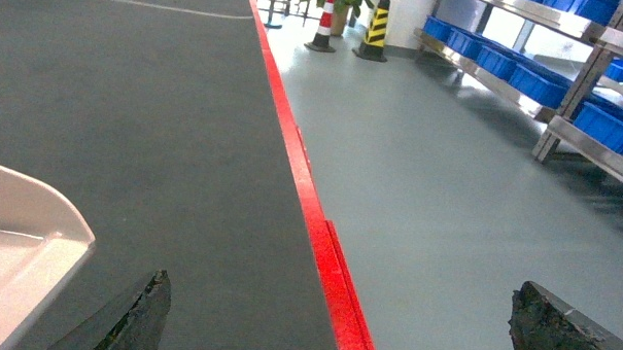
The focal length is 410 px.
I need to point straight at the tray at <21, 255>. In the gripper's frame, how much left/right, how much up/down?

To line the gripper up with the tray at <21, 255> in its own frame, it should move 16 cm to the left and 8 cm down.

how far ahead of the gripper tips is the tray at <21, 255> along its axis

The forward offset of the tray at <21, 255> from the gripper's fingertips along the gripper's axis is 9 cm.

